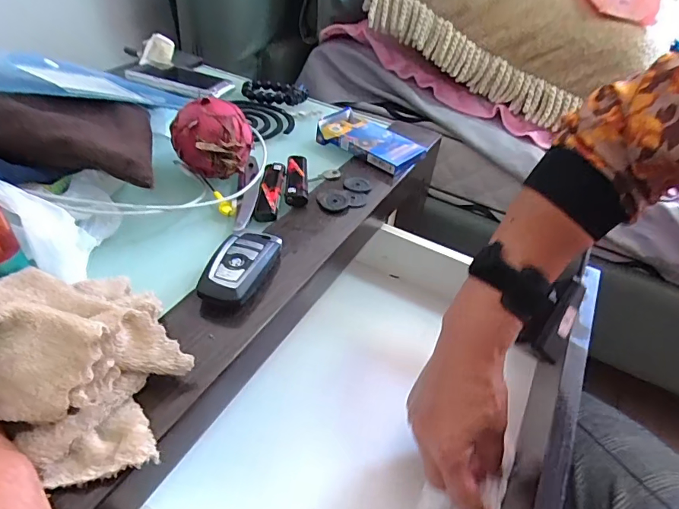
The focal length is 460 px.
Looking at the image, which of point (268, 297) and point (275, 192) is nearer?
point (268, 297)

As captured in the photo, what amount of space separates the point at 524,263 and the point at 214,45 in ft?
2.15

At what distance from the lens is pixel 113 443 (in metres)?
0.23

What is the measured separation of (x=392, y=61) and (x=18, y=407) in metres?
0.67

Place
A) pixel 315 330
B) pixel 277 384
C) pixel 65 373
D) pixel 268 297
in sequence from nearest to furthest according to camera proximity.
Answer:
pixel 65 373
pixel 268 297
pixel 277 384
pixel 315 330

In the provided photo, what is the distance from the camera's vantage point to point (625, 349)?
0.69m

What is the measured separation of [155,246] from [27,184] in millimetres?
94

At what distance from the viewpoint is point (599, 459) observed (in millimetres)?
526

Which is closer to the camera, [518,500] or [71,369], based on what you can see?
[71,369]

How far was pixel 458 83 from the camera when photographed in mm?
685

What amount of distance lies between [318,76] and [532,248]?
20.20 inches

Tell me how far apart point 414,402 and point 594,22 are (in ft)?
1.94

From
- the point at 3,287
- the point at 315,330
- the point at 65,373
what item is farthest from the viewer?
the point at 315,330

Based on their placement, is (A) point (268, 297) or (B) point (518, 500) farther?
(B) point (518, 500)

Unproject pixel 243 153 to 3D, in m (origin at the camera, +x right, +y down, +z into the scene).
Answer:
(-0.085, -0.089, 0.403)

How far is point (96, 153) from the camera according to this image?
31.2 centimetres

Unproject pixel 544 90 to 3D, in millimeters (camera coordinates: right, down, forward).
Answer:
(290, -233, 647)

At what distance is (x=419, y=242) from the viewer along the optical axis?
535 millimetres

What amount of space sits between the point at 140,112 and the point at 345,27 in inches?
16.90

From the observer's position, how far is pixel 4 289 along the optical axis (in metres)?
0.26

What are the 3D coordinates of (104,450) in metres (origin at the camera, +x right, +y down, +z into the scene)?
(-0.115, 0.096, 0.223)

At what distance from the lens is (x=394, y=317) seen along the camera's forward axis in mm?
530

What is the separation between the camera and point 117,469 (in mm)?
215
